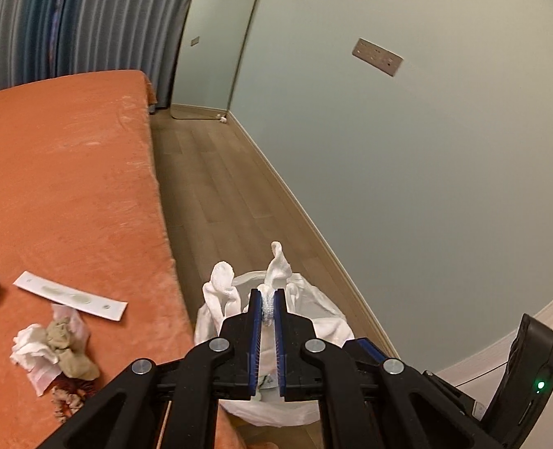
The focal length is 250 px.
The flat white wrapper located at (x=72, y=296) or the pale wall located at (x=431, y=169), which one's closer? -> the flat white wrapper
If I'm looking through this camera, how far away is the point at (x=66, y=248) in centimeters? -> around 33.5 centimetres
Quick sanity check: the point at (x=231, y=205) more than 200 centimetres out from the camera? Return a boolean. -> false
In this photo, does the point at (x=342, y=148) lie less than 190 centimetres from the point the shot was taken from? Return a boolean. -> true
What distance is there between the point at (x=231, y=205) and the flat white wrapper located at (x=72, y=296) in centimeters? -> around 103.9 centimetres
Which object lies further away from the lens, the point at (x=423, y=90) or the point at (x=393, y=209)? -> the point at (x=393, y=209)
